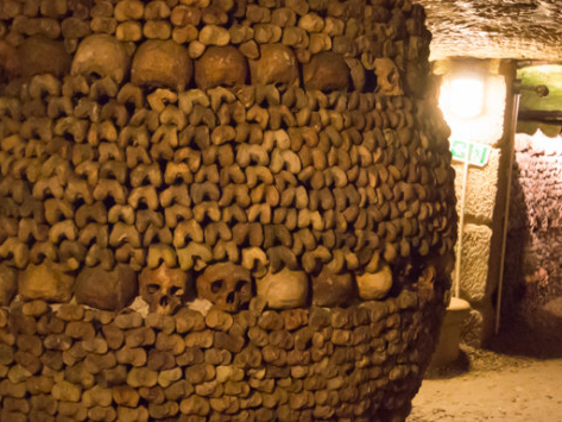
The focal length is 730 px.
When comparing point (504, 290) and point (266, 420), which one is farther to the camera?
point (504, 290)

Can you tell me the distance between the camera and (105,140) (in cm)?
174

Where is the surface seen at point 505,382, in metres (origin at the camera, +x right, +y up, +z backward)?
(1.46, -1.11, -4.70)

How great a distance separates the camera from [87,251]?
1.74 m

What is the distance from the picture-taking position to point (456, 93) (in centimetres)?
491

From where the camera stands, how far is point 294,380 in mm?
1855

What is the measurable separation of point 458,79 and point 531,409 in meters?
2.18

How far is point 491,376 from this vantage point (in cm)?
486

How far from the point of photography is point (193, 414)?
5.88 ft

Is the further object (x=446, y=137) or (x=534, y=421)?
(x=534, y=421)

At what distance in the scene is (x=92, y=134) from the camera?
1.73 m

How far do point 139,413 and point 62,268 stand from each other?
1.31 ft

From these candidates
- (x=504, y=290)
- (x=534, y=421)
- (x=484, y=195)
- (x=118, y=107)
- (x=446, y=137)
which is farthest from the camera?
(x=504, y=290)

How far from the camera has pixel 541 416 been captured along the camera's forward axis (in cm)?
401

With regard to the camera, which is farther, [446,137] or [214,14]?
[446,137]

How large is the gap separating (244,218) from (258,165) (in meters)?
0.13

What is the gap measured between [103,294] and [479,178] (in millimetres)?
3759

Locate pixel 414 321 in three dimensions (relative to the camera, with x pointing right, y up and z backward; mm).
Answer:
(378, -314, -2057)

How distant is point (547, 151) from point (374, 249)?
528cm

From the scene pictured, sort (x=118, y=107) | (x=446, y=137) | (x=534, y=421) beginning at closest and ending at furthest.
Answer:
(x=118, y=107) → (x=446, y=137) → (x=534, y=421)

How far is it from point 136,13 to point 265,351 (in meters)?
0.88

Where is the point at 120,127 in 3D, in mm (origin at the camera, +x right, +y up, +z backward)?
(-383, 199, -1742)

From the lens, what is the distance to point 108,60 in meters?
1.74
